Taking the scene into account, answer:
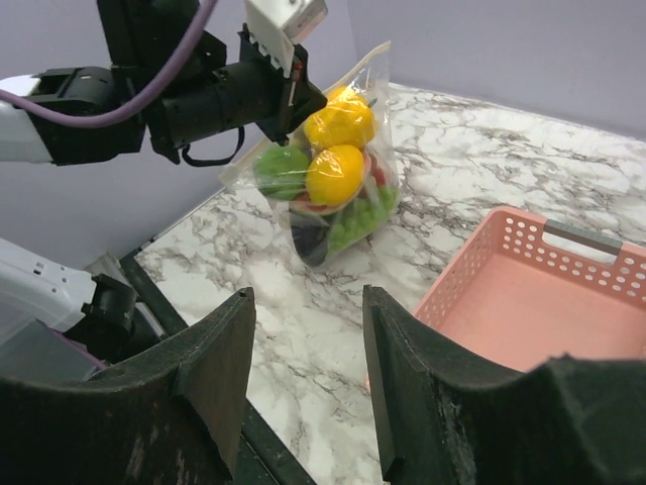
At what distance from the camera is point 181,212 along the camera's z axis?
33.89 inches

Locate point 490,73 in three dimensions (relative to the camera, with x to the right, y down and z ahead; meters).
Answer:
(0.321, -0.336, 0.767)

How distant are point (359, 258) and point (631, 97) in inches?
19.58

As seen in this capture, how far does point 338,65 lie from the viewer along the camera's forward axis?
0.975m

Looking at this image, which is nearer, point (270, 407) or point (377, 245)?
point (270, 407)

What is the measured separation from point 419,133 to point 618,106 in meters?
0.329

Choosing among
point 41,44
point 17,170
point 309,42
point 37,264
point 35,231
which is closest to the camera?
point 37,264

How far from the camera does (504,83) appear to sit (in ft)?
2.493

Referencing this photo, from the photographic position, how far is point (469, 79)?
0.812 meters

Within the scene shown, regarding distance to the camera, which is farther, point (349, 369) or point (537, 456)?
point (349, 369)

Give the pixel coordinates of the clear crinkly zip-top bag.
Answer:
(348, 86)

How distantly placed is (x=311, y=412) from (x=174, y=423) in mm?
441

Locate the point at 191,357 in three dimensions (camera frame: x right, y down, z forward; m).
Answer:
(-0.028, 0.024, 0.083)

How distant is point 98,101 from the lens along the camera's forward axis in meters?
0.300

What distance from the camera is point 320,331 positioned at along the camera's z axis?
0.548m

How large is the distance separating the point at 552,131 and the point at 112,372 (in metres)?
0.800

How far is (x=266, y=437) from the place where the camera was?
47.3cm

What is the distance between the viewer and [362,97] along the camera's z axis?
49.7 cm
